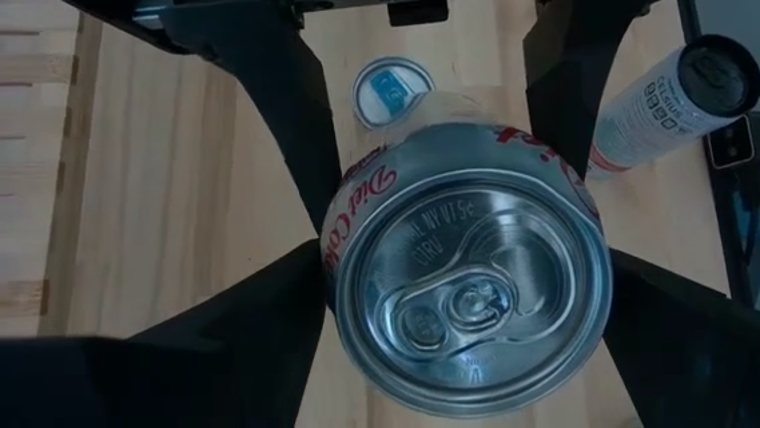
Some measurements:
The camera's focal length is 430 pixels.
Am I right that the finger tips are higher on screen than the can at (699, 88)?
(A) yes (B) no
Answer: (B)
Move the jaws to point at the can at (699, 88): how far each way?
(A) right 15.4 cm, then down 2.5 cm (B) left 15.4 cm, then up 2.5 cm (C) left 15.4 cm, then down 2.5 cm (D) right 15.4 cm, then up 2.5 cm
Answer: (D)
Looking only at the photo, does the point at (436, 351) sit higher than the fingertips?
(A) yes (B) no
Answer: (B)
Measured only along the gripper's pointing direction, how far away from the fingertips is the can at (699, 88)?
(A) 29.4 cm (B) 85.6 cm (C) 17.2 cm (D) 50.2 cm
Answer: (C)
